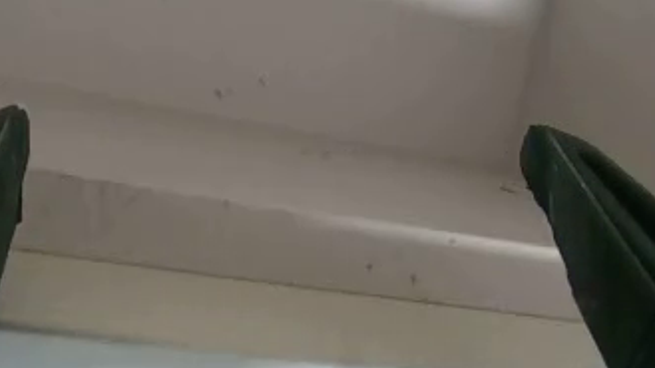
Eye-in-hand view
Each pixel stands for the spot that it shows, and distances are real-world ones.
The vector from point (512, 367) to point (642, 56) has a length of 131 mm.
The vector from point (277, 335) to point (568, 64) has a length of 176 mm.
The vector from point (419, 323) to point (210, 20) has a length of 146 mm.
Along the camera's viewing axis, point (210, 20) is 243 mm out.
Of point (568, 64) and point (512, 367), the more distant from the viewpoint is point (568, 64).
